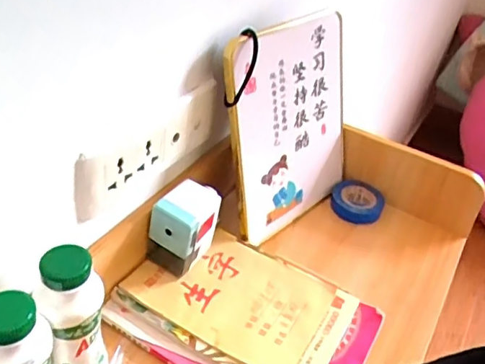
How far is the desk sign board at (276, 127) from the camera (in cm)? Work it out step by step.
Edges: (274, 25), (273, 236)
True span: about 24.4 cm
Span in pixels = sqrt((274 - 273)^2 + (236 - 25)^2) = 211 px
Focal length: about 530 px
Distance from the camera = focal length * true span / span in pixels = 530 * 24.4 / 211 = 61.3 cm
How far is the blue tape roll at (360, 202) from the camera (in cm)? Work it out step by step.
Edges: (330, 202), (384, 202)
True span: about 7.0 cm
Span in pixels = 384 - 330 = 54 px
Distance from the camera = focal length * true span / span in pixels = 530 * 7.0 / 54 = 68.7 cm
